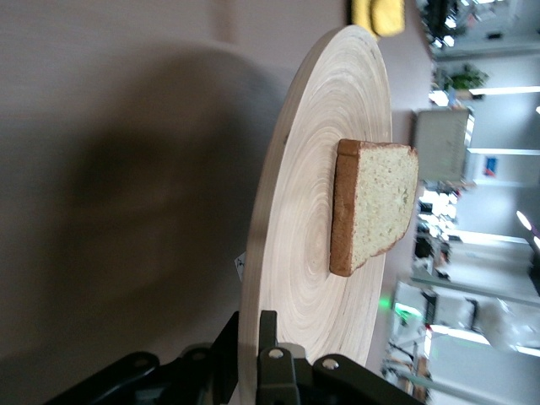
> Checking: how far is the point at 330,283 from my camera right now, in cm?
Roughly 27.6 cm.
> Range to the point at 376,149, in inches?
The point at 376,149 sits about 10.4 in away.
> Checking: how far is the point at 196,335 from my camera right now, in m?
The depth is 0.215 m.
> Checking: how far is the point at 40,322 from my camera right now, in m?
About 0.128 m.
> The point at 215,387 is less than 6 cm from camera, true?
no
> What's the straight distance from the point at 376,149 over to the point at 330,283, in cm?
My estimate is 11.7 cm.
